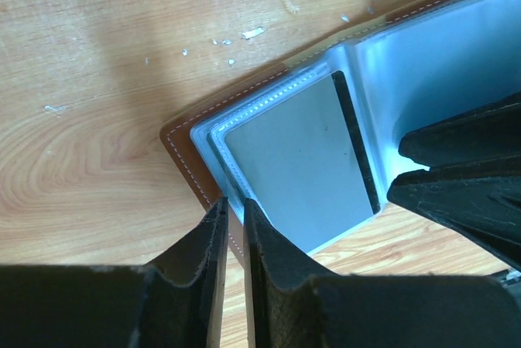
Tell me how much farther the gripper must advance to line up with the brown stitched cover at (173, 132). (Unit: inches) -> Approximately 0.6 in.
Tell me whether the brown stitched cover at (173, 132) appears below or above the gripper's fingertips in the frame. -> Above.
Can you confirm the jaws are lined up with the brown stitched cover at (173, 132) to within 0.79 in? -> No
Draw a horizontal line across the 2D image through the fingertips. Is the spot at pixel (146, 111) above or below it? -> Above.
